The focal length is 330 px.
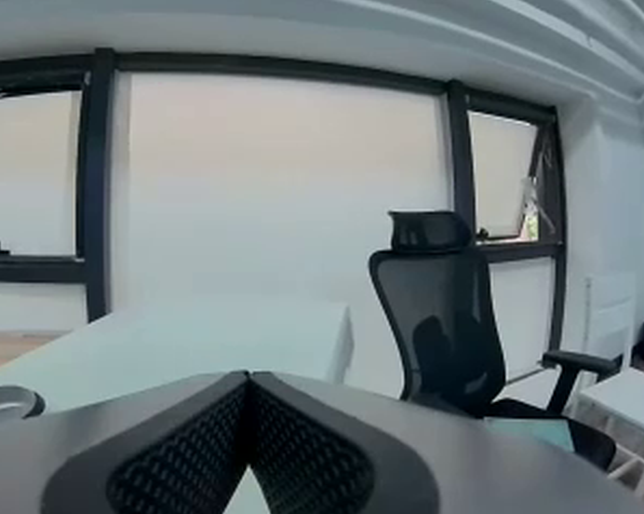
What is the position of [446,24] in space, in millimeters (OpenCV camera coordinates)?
(563, -943, 1162)

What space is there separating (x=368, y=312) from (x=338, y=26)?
1.151 m

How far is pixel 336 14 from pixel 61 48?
1054 millimetres

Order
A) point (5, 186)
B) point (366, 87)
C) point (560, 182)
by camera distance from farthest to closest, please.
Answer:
point (560, 182), point (366, 87), point (5, 186)

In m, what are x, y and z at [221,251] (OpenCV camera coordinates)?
(-0.383, -0.015, 1.217)

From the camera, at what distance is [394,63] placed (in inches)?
50.80

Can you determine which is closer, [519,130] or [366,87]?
[366,87]

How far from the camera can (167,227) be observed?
3.726 feet

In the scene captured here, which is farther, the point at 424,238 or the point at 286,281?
the point at 286,281

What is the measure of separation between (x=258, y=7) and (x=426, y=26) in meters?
0.688

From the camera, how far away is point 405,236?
43.71 inches

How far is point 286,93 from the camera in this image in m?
1.242

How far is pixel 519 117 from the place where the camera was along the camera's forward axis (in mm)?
1678

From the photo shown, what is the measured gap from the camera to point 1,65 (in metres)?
0.758

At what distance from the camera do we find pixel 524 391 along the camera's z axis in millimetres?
1739

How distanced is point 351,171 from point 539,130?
1.380m

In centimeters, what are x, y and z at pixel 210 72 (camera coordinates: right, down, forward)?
(-42.6, -73.5, 111.6)

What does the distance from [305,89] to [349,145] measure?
11.97 inches

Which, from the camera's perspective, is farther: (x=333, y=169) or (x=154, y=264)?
(x=333, y=169)

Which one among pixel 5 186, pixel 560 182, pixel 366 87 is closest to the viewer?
pixel 5 186

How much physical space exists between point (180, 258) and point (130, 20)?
2.876 feet

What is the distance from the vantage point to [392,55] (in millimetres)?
1216

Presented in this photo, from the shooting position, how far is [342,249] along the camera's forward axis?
139.1 cm
